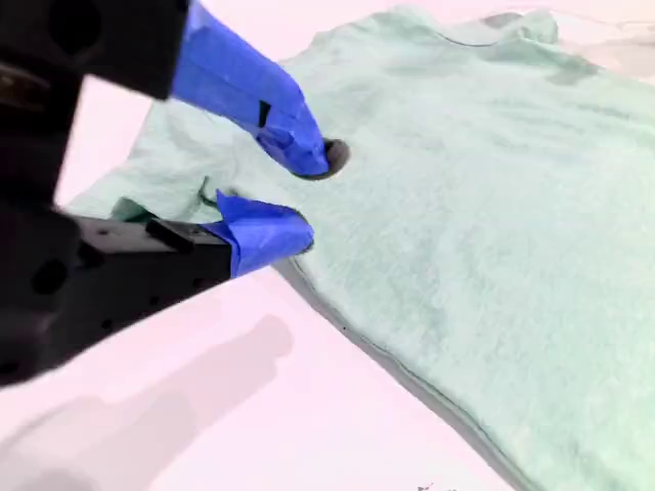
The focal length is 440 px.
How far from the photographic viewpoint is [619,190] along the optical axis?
7.78 inches

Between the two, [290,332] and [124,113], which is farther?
[124,113]

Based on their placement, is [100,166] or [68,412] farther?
[100,166]

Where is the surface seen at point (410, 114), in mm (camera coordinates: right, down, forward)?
(35, -78, 257)

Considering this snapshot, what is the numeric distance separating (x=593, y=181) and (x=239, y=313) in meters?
0.167

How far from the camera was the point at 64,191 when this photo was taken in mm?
209

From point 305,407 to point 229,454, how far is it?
0.077 feet

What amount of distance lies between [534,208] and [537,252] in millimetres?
29

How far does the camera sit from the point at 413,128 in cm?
24.5

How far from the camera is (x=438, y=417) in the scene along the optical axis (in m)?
0.129

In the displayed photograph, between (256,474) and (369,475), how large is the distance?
30 mm

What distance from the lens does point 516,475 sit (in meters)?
0.117

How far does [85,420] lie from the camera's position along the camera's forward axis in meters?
0.127

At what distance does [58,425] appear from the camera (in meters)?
0.126

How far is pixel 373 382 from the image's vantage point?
137mm

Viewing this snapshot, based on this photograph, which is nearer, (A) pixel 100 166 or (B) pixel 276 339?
(B) pixel 276 339

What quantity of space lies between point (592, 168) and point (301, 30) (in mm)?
283

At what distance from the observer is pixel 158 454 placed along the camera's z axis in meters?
0.121

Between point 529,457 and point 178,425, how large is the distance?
96mm

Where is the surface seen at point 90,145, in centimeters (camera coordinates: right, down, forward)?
(-13.8, -5.3, 23.9)

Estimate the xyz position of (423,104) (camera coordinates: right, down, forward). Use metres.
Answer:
(0.044, -0.087, 0.265)
